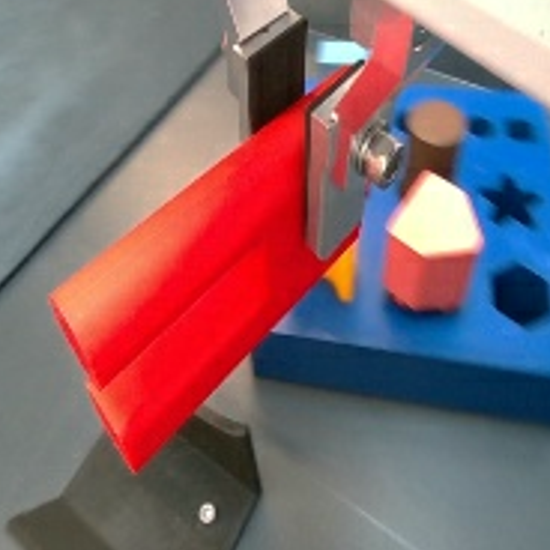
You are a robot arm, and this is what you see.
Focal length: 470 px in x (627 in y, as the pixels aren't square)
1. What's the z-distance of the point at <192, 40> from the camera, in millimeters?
It's about 572 millimeters away.
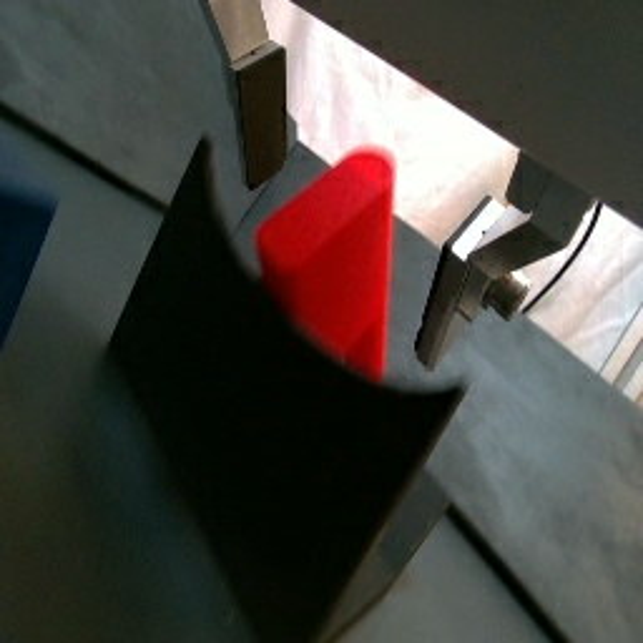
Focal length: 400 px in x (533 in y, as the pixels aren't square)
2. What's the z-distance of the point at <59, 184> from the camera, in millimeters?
It's about 258 millimeters away.
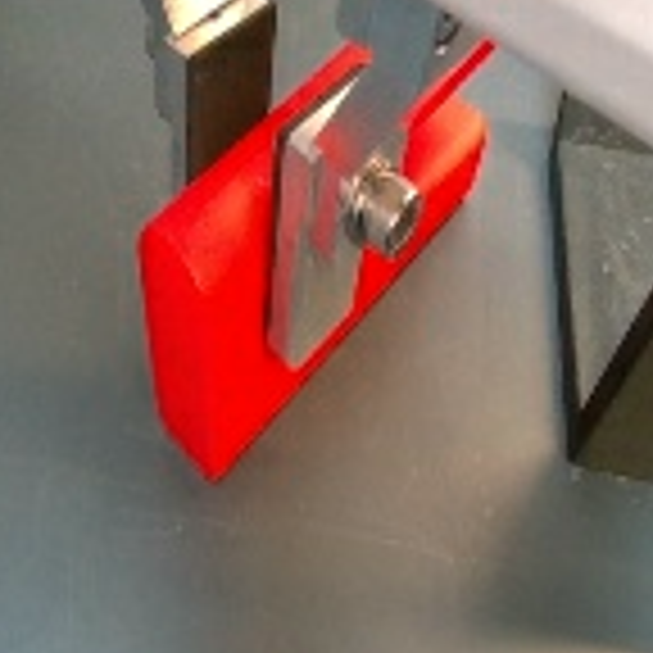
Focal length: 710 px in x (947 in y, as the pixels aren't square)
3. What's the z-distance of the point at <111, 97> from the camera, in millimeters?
It's about 214 millimeters away.
